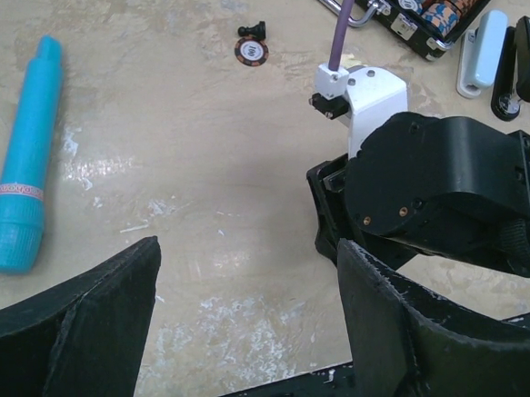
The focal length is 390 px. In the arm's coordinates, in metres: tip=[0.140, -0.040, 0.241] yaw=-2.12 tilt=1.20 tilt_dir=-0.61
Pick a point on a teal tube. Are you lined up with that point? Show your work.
Teal tube: at (13, 220)
Where the gripper would land if lowered vertically: (217, 293)
Gap right in the picture ≈ -0.169 m
Gap up in the picture ≈ 0.049 m
Picture right, in the arm's axes = (cos(yaw), sin(yaw)) = (cos(-2.12), sin(-2.12)) = (-0.522, -0.853)
Picture up, in the arm's axes = (-sin(yaw), cos(yaw)) = (0.853, -0.522)
Move = gap right × picture right + gap up × picture up = -0.169 × (-0.522, -0.853) + 0.049 × (0.853, -0.522) = (0.130, 0.119) m
New position = tip + move = (0.140, -0.040) + (0.130, 0.119) = (0.270, 0.079) m
Length of the move = √(0.130² + 0.119²) = 0.176 m
Lined up (within 0.02 m)? 0.176 ≥ 0.02, so no
